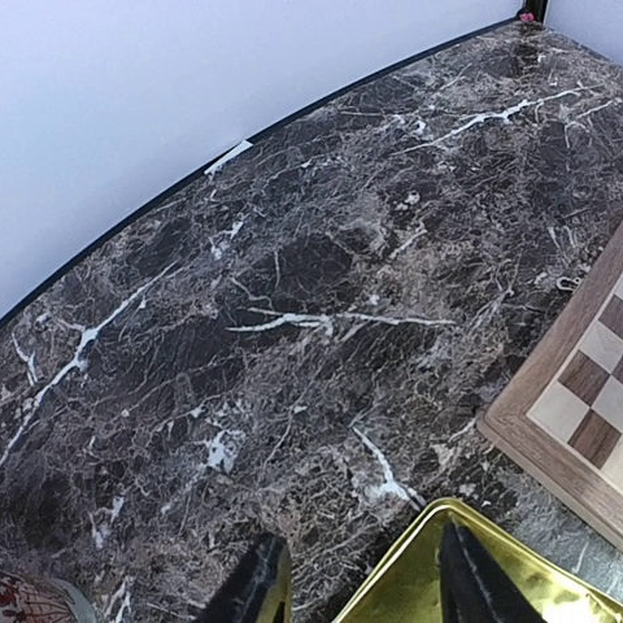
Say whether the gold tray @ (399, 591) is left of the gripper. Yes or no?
no
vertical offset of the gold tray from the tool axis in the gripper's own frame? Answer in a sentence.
From the hand camera's perspective, the gold tray is offset from the gripper centerline by 16.5 centimeters down.
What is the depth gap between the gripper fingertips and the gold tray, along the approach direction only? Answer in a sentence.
In the gripper's forward direction, the gap from the tips to the gold tray measures 8.5 centimeters.
